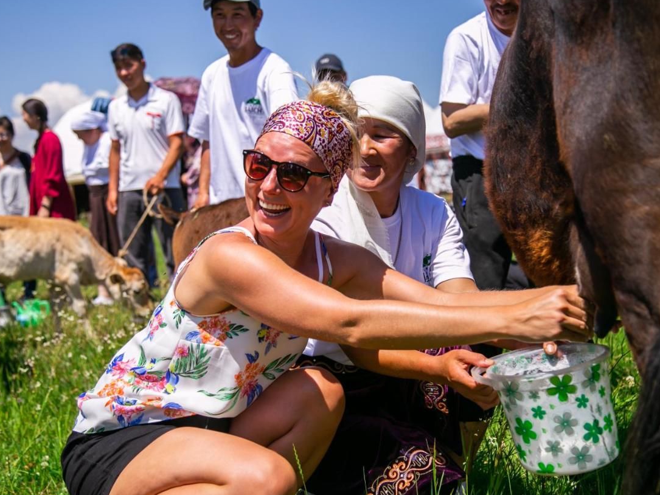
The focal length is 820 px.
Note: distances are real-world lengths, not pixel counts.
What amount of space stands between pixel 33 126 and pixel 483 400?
7906mm

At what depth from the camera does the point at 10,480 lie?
3294 mm

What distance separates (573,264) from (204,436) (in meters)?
1.19

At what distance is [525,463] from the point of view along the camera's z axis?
2.30 metres

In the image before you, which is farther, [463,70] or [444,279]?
[463,70]

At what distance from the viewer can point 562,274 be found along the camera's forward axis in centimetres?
263

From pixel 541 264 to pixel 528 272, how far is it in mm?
128

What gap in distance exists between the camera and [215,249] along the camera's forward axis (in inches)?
94.5

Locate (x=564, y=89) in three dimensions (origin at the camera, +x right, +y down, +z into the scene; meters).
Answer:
(0.54, -0.37, 1.91)

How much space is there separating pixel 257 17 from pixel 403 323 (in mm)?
4049

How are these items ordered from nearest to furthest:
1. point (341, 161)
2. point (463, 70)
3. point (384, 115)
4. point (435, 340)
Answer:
point (435, 340), point (341, 161), point (384, 115), point (463, 70)

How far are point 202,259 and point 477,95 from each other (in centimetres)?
254

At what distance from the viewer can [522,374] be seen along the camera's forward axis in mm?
2292

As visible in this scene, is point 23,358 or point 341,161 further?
point 23,358

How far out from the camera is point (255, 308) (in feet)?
7.66

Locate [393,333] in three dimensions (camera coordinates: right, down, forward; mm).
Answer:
(171, 233, 2217)

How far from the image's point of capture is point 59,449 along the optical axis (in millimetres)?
3663

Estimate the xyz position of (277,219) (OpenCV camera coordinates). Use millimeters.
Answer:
(-163, -85, 2512)

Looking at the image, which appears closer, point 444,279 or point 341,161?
point 341,161

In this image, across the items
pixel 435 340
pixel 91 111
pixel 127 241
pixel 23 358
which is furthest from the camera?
pixel 91 111

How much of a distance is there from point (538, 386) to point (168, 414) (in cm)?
111

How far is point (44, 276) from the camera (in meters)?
7.94

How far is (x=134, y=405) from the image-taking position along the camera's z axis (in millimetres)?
2500
